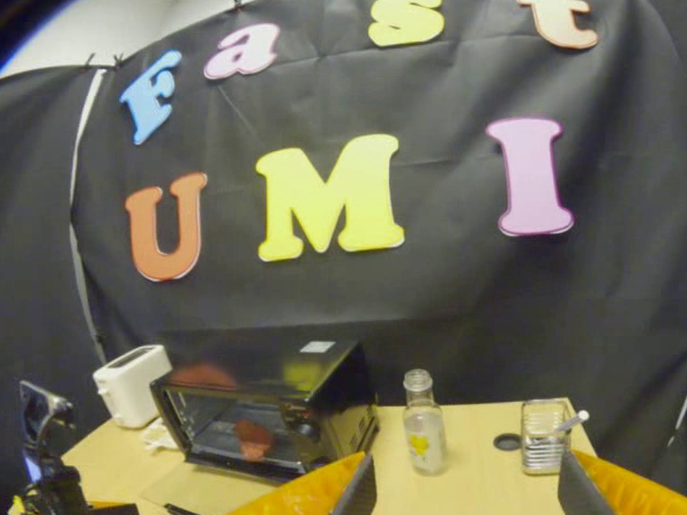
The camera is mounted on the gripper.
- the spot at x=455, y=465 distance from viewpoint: 461 mm
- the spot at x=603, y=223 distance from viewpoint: 654 mm
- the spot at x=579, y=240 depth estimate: 673 mm
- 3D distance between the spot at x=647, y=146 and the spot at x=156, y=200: 1279 mm
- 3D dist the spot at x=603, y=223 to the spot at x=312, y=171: 671 mm
